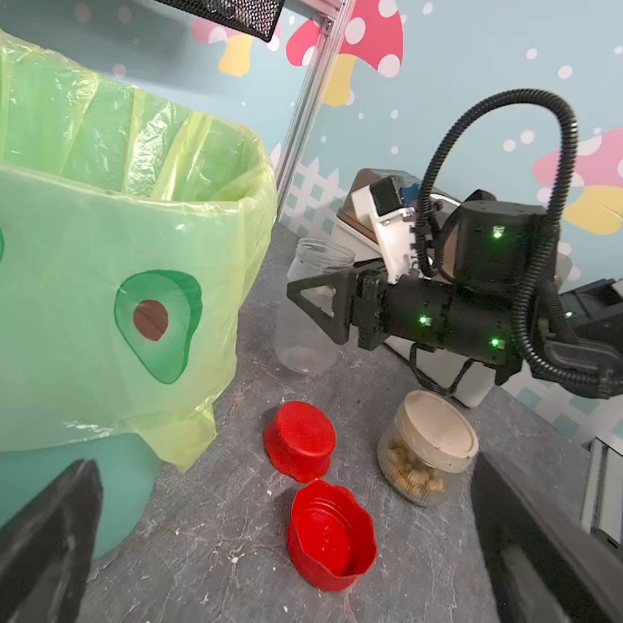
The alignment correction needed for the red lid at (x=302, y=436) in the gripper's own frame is 0.8 inches to the right and 9.4 inches down.
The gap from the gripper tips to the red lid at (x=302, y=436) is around 12.7 inches.
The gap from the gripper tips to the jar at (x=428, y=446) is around 13.7 inches.
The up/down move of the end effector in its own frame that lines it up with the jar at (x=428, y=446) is 9.5 inches down.
